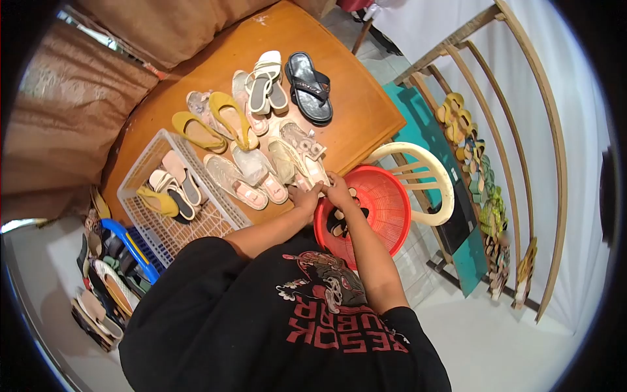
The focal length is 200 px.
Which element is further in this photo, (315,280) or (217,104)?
(217,104)

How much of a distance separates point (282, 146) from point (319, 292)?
17.38 inches

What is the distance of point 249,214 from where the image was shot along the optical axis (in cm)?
68.1

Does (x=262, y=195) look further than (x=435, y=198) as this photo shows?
No

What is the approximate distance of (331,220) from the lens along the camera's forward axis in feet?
3.25

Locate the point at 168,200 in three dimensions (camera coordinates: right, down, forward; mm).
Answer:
(-470, 12, 560)

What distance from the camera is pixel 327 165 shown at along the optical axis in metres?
0.68

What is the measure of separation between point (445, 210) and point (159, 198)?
1074 millimetres

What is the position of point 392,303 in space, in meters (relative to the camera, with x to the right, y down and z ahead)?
(0.162, 0.204, 0.322)

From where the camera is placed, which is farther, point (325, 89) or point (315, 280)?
point (325, 89)

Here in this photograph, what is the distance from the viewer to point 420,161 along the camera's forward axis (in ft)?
2.08

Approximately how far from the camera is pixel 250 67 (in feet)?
2.06

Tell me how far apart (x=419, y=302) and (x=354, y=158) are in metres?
1.77

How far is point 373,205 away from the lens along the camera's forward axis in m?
1.04

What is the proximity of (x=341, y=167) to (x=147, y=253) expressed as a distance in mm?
770

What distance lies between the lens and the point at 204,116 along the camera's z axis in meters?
0.58

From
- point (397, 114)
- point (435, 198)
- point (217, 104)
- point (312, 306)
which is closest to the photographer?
point (312, 306)

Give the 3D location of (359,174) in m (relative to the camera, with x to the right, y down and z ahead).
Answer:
(0.261, -0.112, 0.991)

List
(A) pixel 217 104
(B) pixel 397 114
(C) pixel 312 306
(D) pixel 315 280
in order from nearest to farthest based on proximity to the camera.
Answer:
(C) pixel 312 306 < (D) pixel 315 280 < (A) pixel 217 104 < (B) pixel 397 114

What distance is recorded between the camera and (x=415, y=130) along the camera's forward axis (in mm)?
833

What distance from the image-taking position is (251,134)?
23.60 inches

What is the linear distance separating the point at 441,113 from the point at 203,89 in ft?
3.00

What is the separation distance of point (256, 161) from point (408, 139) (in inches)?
26.81
